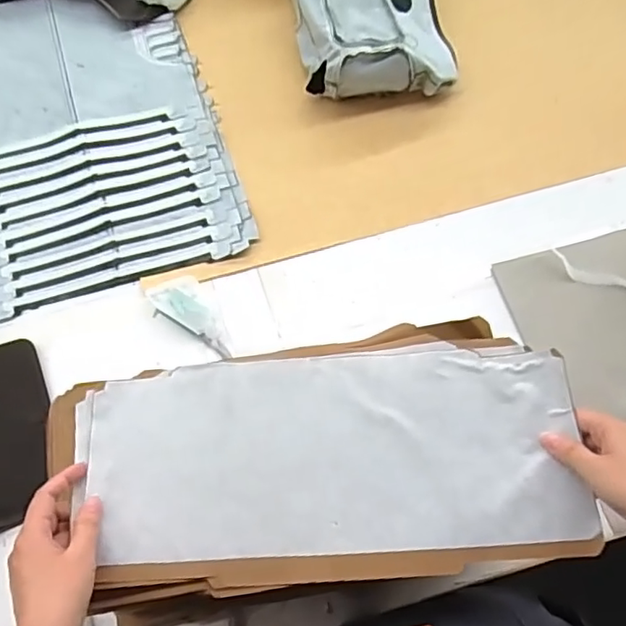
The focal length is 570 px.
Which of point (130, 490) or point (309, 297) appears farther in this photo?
point (309, 297)

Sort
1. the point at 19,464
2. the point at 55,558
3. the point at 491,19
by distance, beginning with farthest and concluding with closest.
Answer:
the point at 491,19 > the point at 19,464 > the point at 55,558

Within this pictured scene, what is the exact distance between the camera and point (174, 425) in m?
0.509

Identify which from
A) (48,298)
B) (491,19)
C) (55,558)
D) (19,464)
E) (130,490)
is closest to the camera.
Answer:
(55,558)

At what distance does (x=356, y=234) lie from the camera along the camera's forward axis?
796 millimetres

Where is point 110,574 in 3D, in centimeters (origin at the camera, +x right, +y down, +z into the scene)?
(-15.8, 20.4, 42.6)

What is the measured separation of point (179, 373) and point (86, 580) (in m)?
0.194

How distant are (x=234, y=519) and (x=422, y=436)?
18.1 cm

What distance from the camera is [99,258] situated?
757 mm

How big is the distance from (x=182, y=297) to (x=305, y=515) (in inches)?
14.30

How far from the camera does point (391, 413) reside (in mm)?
517

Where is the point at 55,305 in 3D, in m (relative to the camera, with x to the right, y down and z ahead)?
(-0.346, -0.009, 0.744)

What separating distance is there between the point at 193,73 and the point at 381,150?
31.2 centimetres

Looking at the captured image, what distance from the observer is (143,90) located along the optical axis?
2.742ft

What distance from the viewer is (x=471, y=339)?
567mm

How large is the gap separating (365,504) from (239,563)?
11.7 centimetres

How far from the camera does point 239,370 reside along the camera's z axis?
1.739 ft

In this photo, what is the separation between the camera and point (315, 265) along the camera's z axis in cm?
78.1

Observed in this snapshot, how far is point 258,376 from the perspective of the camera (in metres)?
0.528

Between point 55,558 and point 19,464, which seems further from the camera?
point 19,464

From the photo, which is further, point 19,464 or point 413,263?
point 413,263

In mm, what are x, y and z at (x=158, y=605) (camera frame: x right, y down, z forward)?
(-165, 314, 586)

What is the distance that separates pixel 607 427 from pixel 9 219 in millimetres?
753
